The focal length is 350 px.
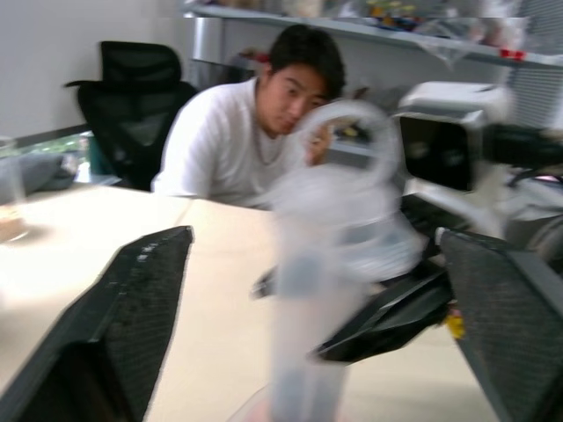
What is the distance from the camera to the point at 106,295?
0.064m

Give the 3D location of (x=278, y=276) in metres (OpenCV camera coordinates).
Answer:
(-0.002, 0.025, 0.132)

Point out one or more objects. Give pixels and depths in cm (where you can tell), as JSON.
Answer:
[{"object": "white plunger", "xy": [311, 265]}, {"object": "person", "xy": [251, 132], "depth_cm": 90.5}]

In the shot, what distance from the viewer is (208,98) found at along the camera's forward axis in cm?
86.0

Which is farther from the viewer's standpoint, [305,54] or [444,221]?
[305,54]

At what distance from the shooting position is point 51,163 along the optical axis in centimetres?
57.2

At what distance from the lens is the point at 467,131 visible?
5.73 inches

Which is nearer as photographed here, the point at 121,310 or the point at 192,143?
the point at 121,310

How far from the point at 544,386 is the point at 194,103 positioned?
896mm

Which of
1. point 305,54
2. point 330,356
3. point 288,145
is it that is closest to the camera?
point 330,356

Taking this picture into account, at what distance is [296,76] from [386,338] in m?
0.773

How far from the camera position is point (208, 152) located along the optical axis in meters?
0.850

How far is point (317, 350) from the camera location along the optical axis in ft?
0.391

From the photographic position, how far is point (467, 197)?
175 millimetres

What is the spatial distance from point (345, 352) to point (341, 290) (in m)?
0.021

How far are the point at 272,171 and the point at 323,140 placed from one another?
0.723 ft

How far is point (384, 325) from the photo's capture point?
0.122 metres

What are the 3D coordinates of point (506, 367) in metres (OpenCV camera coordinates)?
(0.046, 0.032, 0.071)
